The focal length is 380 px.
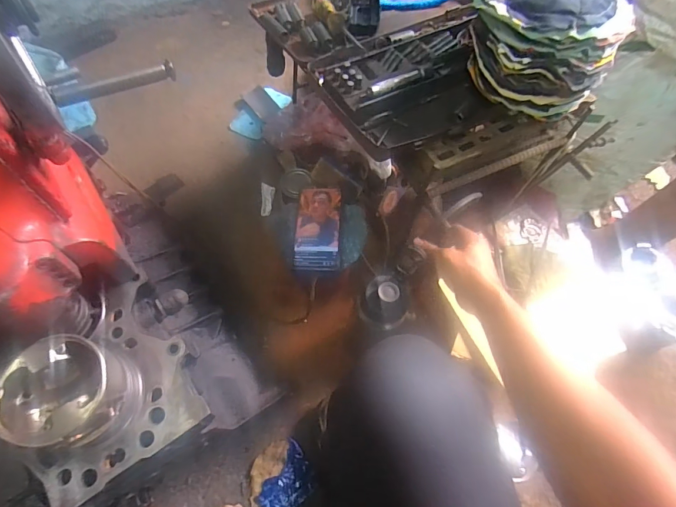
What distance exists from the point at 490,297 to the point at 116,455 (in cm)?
42.4

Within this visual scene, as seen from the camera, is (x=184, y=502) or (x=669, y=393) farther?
(x=669, y=393)

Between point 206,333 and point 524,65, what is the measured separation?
590mm

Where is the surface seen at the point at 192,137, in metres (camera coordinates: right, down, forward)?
(-0.386, -0.304, 0.977)

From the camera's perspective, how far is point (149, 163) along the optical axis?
0.915m

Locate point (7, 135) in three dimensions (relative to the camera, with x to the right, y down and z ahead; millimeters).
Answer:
(-261, -93, 283)

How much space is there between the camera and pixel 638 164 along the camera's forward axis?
85.7 centimetres

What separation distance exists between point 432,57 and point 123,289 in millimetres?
524

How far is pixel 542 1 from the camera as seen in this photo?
1.497ft

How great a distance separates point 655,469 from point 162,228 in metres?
0.744

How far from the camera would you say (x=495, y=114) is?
574mm

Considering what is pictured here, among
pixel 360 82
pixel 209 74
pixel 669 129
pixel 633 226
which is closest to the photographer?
pixel 360 82

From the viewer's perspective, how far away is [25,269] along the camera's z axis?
0.297m

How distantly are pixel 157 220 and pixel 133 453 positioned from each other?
1.519ft

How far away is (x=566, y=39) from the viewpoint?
0.459 metres

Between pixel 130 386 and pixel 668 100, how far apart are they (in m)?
0.986

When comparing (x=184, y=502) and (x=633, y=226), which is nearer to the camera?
(x=184, y=502)

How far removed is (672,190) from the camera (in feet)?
2.806

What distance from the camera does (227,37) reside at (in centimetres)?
116.4

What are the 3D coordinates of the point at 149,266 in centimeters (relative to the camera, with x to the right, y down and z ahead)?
(-33.0, 2.2, 64.0)

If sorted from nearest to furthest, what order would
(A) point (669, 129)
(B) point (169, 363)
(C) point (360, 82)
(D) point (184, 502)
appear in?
1. (B) point (169, 363)
2. (C) point (360, 82)
3. (D) point (184, 502)
4. (A) point (669, 129)

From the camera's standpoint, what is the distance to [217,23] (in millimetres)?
1200

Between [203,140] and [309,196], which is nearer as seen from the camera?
[309,196]
